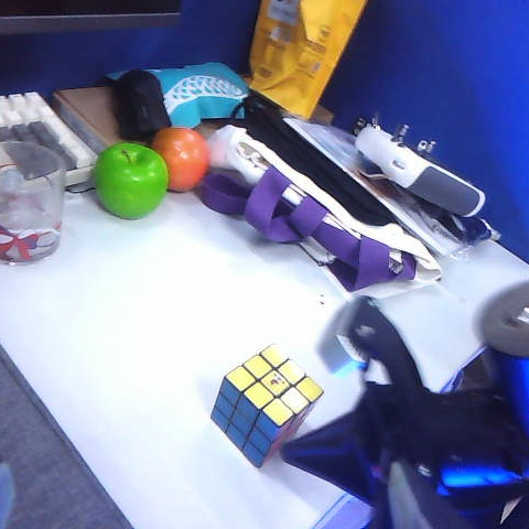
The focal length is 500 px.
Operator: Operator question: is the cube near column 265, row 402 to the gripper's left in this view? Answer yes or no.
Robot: no
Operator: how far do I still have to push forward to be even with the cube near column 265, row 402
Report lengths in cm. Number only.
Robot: 20.3
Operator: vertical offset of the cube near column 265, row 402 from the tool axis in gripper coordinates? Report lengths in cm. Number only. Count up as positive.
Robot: -18.2
